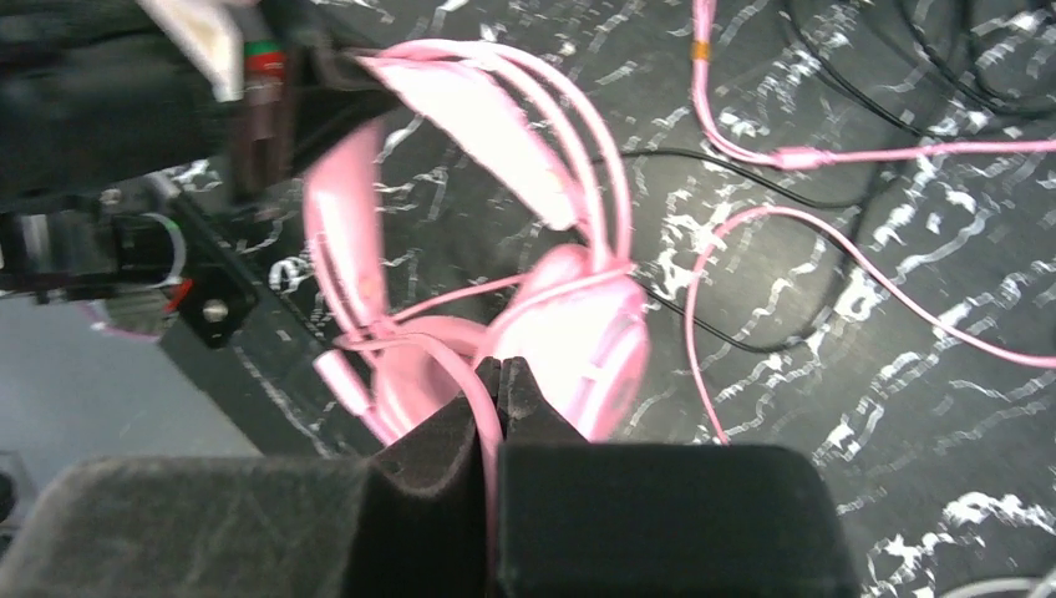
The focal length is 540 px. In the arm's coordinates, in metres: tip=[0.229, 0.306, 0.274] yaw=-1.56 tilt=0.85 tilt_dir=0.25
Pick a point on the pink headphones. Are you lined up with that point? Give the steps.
Pink headphones: pixel (569, 324)
Spot straight below the gripper: (553, 339)
Offset right in the picture ≈ 0.006 m
Offset up in the picture ≈ 0.006 m
Picture right, in the arm's axes = (cos(yaw), sin(yaw)) = (cos(-1.56), sin(-1.56)) = (0.011, -1.000)
Picture up, in the arm's axes = (-sin(yaw), cos(yaw)) = (1.000, 0.011)
Move = offset right · picture right + offset up · picture up = 0.006 · (0.011, -1.000) + 0.006 · (1.000, 0.011) = (0.006, -0.006) m
Target = tip + move = (0.229, 0.306) + (0.006, -0.006) = (0.235, 0.300) m
Distance to move = √(0.006² + (-0.006)²) = 0.008 m
Lined up (within 0.02 m)? 0.008 < 0.02, so yes
